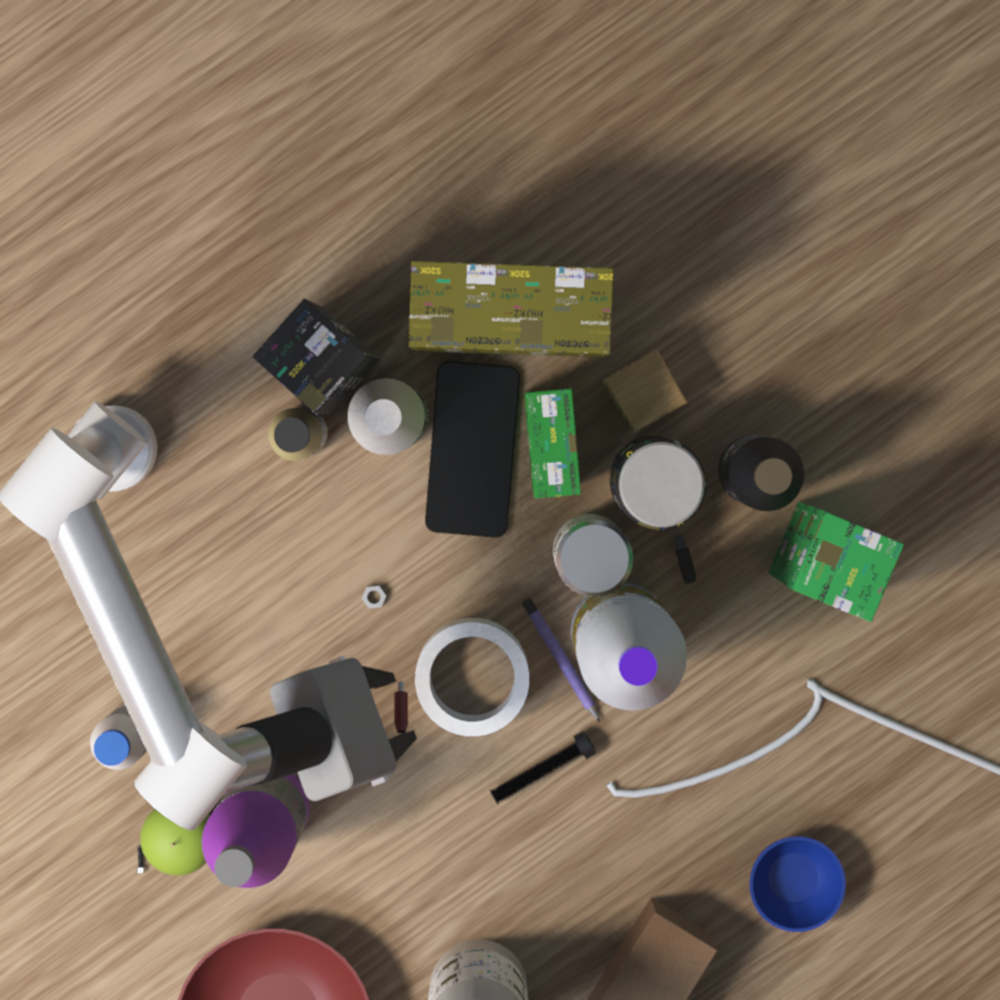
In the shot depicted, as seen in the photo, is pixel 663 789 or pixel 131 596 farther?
pixel 663 789

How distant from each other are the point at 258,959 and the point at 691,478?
59.5 cm

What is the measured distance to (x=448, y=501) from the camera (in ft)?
7.621

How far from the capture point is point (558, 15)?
7.588 ft

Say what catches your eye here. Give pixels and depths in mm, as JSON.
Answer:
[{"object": "cube", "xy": [644, 391], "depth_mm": 2273}, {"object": "bottle", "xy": [761, 472], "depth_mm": 2156}]

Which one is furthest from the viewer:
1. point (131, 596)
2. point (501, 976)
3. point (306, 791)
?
point (501, 976)

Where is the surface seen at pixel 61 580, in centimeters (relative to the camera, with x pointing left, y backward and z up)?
(39.5, -233.4, -7.3)

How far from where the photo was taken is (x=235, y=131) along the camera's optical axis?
231.7cm

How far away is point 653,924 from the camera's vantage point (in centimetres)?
227.8

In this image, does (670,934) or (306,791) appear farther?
(670,934)

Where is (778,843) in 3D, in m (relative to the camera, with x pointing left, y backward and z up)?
(-0.248, -2.307, -0.306)

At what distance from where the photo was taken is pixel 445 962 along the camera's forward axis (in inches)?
90.63

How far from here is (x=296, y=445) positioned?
86.69 inches

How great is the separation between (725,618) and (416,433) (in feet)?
1.128

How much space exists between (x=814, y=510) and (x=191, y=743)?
0.596 meters

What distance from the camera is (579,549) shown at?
221.1 centimetres

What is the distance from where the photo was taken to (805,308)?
91.49 inches

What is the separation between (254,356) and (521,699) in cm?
40.6
